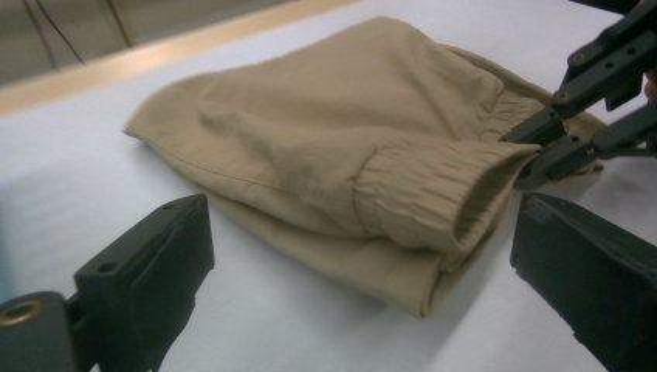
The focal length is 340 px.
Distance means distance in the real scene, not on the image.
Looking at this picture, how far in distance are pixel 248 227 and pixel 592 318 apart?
169mm

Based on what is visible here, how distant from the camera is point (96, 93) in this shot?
303mm

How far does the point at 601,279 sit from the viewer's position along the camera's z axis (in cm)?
6.7

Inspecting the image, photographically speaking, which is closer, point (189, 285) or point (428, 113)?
point (189, 285)

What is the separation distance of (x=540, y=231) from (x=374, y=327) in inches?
4.28

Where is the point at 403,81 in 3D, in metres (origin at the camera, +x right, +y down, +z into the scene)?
(0.060, -0.085, 0.271)

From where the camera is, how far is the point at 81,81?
355mm

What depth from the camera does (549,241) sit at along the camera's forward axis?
8.0 cm

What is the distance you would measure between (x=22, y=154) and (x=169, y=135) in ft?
0.380

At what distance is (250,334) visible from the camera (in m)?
0.167

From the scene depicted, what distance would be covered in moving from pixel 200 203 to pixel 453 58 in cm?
24.9

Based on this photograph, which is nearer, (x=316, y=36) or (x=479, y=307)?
(x=479, y=307)

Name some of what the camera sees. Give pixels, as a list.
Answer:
- elasticated band [434, 192]

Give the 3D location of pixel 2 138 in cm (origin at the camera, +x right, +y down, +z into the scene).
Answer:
(-25.4, -3.7, 26.0)

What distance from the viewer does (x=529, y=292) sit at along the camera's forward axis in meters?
0.182

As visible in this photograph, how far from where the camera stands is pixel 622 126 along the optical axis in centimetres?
16.7

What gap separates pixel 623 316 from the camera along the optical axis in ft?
0.206

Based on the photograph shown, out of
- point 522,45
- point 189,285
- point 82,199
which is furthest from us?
point 522,45
